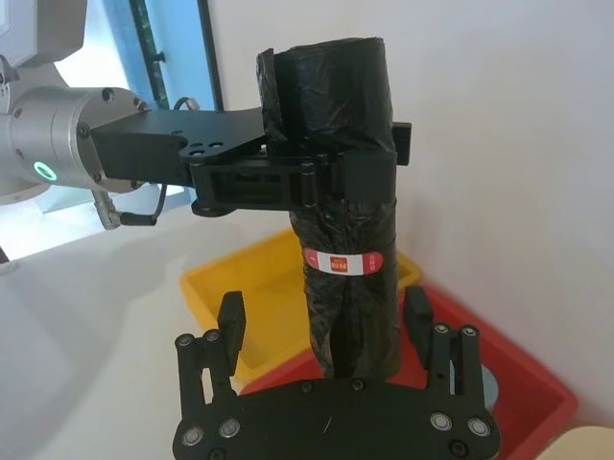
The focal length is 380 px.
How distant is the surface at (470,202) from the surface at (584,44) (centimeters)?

15.5 cm.

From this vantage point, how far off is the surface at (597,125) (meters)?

0.253 m.

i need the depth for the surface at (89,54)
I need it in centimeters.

166.5 cm.

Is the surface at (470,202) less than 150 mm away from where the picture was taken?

No.

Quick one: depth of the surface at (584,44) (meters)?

0.241 m.

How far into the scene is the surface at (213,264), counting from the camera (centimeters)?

47.6 cm.

